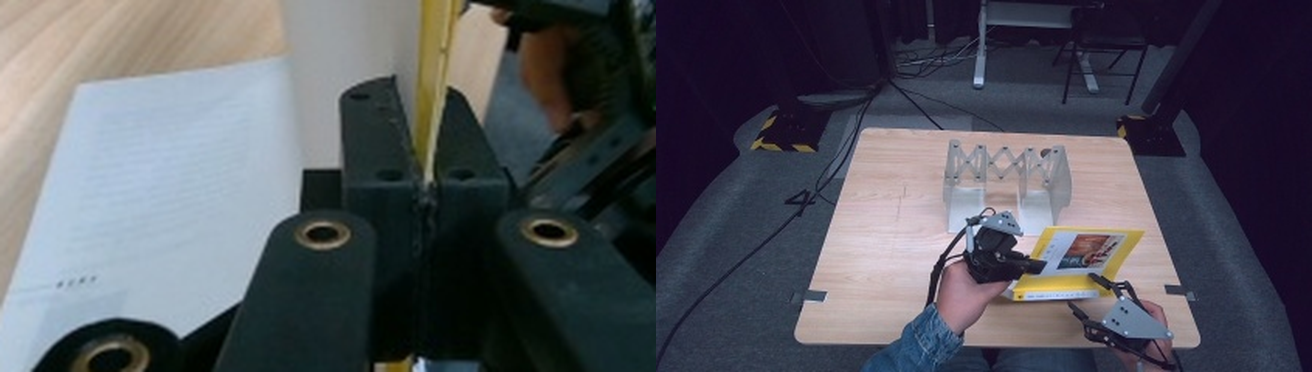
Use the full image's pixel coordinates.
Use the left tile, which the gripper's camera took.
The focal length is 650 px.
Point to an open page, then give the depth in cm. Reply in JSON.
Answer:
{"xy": [156, 183], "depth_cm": 30.3}

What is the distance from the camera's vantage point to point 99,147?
30.2 cm

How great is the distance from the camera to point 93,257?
0.905 feet

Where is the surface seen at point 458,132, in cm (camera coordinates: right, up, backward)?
(2.1, 0.8, -10.0)

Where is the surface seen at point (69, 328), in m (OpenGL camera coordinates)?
(-0.100, -0.055, -0.258)

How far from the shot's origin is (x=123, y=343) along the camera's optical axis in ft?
0.210

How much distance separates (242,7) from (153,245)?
0.162m

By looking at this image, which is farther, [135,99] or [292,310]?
[135,99]

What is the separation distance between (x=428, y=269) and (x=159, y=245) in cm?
21.8

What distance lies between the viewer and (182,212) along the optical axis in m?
0.299

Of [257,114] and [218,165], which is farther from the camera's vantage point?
[257,114]

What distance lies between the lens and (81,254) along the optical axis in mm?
275

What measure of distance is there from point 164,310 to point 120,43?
0.147 metres

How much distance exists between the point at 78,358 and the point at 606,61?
0.696 ft

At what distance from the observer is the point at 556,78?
25.6cm

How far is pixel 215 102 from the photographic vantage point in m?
0.336

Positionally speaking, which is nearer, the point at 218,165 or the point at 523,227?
the point at 523,227

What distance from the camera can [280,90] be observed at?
1.164 feet
